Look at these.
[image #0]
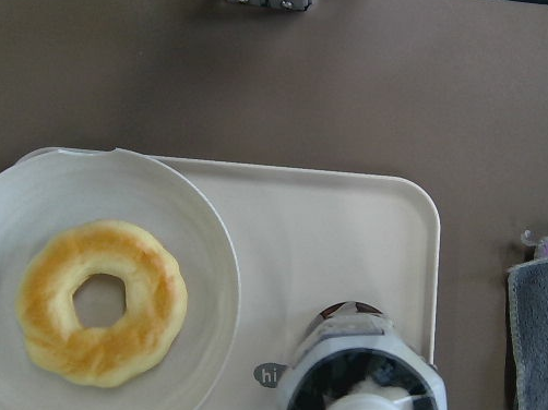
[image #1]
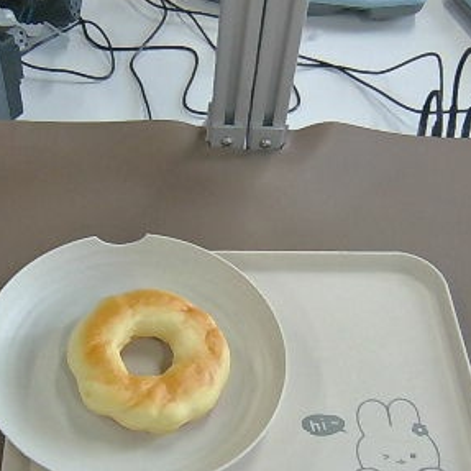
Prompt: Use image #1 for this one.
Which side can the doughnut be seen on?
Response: left

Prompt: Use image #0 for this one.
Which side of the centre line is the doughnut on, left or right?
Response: left

